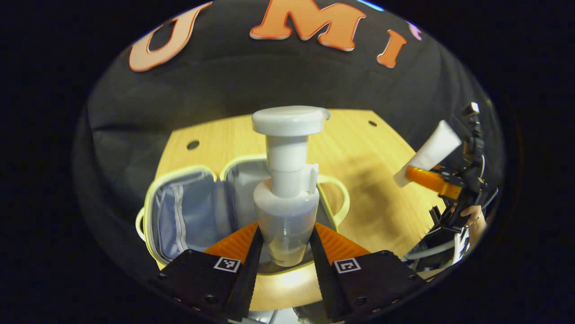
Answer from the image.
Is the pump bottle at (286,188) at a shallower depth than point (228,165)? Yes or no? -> yes
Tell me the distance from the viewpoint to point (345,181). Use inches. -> 15
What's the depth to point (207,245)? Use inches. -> 9
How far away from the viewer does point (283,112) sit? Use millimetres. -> 75
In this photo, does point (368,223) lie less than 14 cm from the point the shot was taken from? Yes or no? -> no
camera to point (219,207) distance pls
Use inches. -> 11
